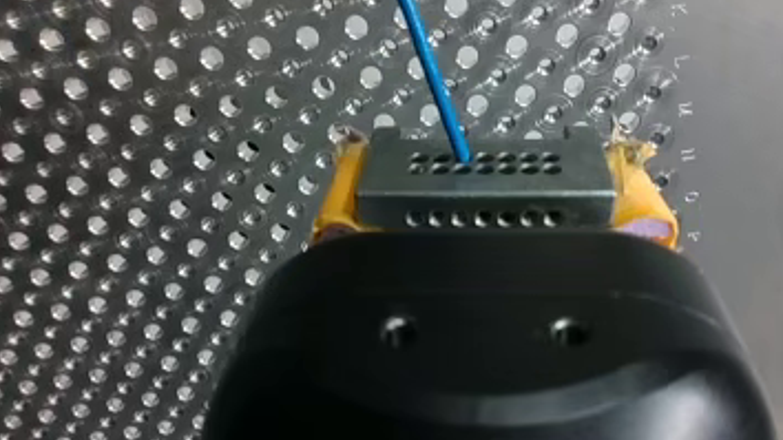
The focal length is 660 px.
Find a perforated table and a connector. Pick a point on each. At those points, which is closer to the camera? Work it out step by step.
Perforated table: pixel (131, 144), depth ≈ 28.7 cm
Connector: pixel (483, 204), depth ≈ 12.3 cm
Comparison: 12.3 < 28.7
Closer to the camera: connector
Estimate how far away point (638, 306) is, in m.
0.077
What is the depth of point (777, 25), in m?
0.258
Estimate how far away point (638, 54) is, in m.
0.264
